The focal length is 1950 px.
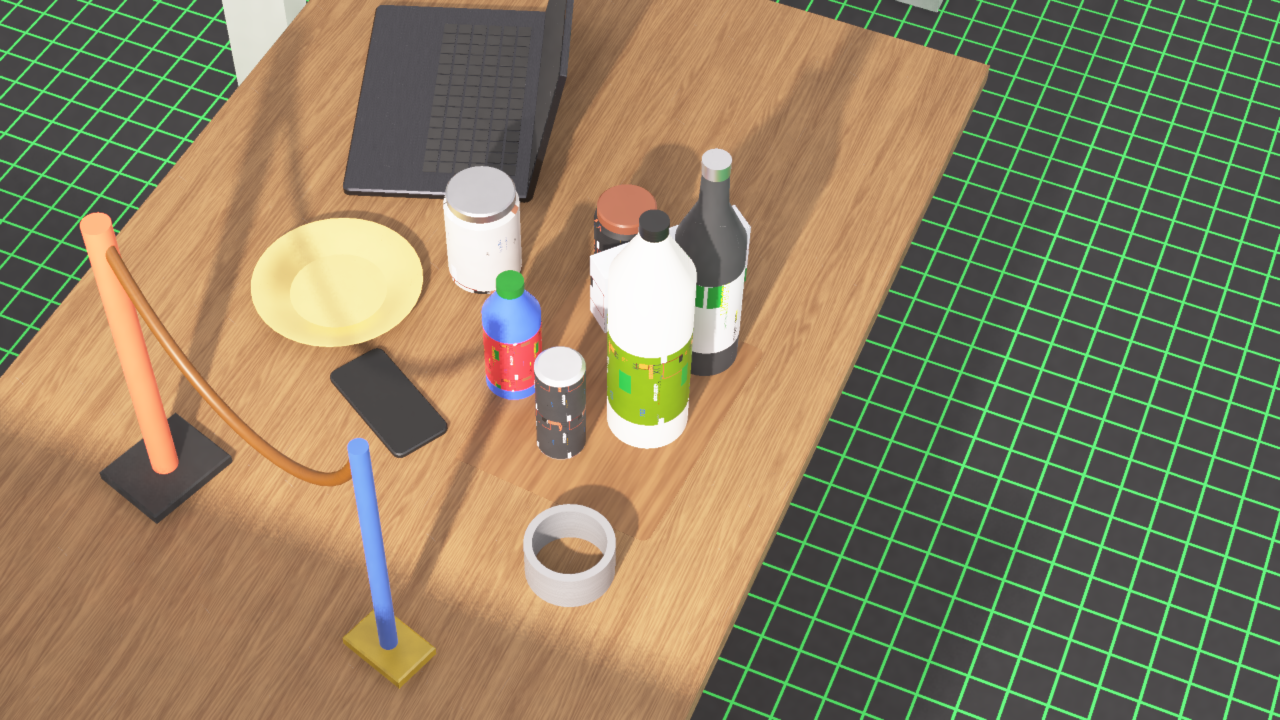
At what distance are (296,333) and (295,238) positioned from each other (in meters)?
0.14

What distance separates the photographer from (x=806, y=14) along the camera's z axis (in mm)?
2536

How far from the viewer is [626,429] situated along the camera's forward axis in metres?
2.08

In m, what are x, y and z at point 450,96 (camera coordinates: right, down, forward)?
(-0.234, -0.326, 2.408)

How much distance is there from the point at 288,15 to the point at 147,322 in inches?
62.27

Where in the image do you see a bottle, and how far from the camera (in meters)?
(715, 266), 2.014 meters

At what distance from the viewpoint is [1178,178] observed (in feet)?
11.17

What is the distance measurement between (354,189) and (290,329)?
0.741ft

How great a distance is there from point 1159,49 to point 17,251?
2.07 m

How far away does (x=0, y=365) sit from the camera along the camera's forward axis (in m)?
3.09

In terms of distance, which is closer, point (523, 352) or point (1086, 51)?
point (523, 352)

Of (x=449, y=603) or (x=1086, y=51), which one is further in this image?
(x=1086, y=51)

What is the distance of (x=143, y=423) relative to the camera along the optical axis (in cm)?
197.4

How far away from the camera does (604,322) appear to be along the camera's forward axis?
7.144 feet

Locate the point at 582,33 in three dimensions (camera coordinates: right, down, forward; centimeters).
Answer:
(-7.4, -42.0, 250.5)

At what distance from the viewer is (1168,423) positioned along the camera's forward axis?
306.6cm

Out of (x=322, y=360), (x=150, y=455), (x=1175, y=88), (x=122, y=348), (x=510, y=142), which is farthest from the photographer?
(x=1175, y=88)

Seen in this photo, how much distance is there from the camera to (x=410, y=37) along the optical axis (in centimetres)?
247.6
